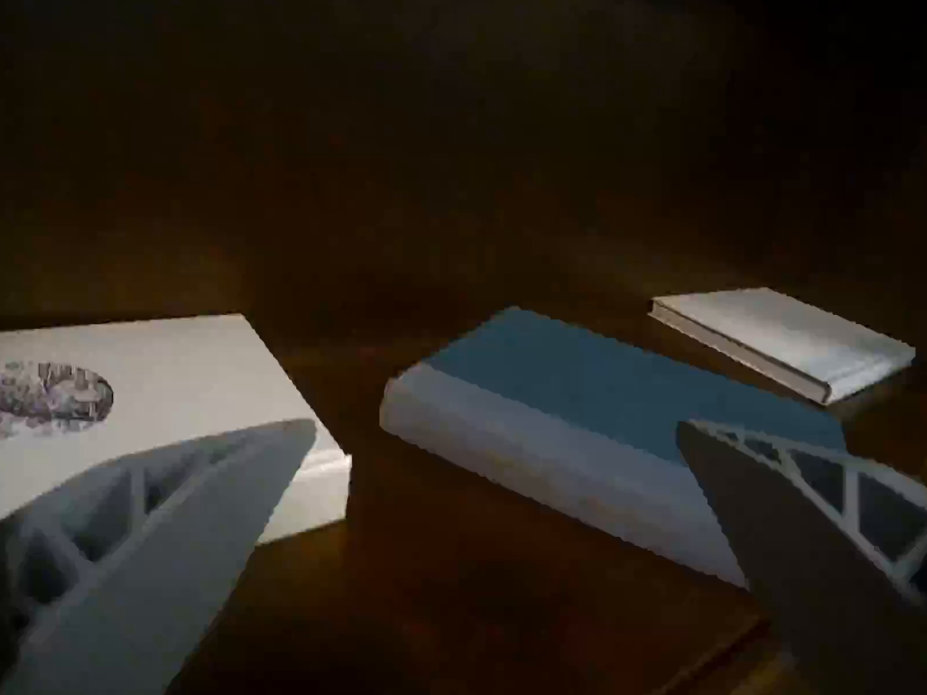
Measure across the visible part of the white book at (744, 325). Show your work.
Real size: about 21.3 cm
Opposite edges: (669, 295), (880, 380)
Size in pixels = sqrt((880 - 669)^2 + (380 - 295)^2) = 227 px
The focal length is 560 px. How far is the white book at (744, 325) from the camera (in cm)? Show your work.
Depth = focal length * real size / size in pixels = 560 * 21.3 / 227 = 52.5 cm
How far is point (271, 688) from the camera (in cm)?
15.9
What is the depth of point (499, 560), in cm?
23.2
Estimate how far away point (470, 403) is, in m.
0.29
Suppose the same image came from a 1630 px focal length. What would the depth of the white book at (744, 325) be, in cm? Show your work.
Depth = focal length * real size / size in pixels = 1630 * 21.3 / 227 = 152.9 cm
